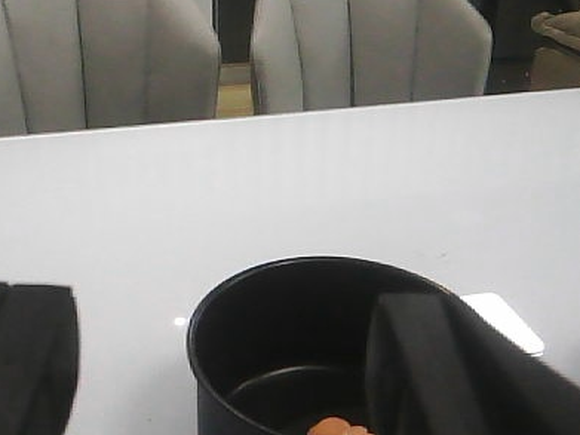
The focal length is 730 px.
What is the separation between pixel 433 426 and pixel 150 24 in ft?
4.317

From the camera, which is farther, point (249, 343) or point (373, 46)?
point (373, 46)

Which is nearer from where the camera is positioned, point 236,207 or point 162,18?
point 236,207

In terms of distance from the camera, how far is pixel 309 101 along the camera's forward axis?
1433 mm

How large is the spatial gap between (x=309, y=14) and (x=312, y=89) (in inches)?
5.76

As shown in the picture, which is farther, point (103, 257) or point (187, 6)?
point (187, 6)

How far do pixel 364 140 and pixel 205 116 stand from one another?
503 mm

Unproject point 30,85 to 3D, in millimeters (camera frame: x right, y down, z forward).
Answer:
(-478, -243, 1296)

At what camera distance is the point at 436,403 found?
0.307 ft

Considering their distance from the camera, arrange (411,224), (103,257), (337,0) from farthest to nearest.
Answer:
(337,0)
(411,224)
(103,257)

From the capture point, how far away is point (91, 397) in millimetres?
478

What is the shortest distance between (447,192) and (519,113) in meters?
0.282

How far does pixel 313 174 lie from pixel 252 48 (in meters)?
0.568

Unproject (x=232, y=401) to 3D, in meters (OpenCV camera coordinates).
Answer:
(-0.038, 0.118, 0.476)

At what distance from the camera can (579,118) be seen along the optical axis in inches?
39.05

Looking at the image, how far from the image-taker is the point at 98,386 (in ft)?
1.599

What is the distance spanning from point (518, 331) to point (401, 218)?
0.188m

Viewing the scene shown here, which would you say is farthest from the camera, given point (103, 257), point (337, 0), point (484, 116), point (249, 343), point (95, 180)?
point (337, 0)

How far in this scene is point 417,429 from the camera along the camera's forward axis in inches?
3.78

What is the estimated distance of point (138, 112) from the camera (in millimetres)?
1368

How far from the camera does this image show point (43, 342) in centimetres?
9.5

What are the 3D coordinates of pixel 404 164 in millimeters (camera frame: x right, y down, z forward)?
(129, -61, 842)

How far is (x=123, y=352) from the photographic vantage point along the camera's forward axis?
1.706 feet
